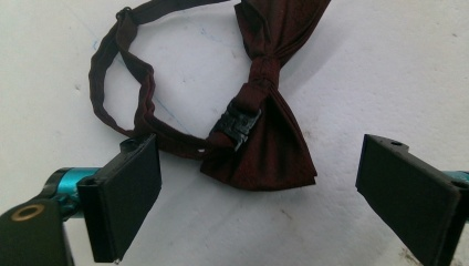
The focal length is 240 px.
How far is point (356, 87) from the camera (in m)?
0.135
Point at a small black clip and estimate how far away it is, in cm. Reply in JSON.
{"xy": [235, 124], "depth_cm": 11.6}
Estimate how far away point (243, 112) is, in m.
0.117
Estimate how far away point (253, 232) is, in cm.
12.0
